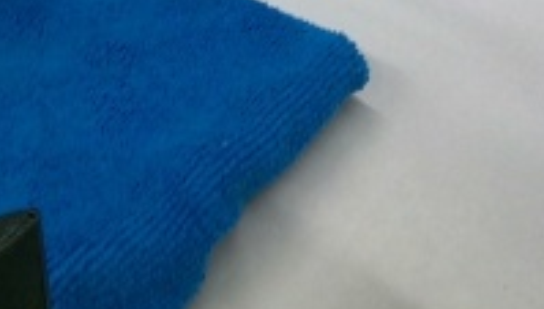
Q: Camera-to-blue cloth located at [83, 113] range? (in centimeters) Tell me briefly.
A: 17.6 centimeters.
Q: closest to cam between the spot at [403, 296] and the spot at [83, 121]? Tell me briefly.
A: Closer: the spot at [403, 296]
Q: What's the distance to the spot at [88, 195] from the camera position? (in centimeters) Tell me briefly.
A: Around 15.5 centimeters.
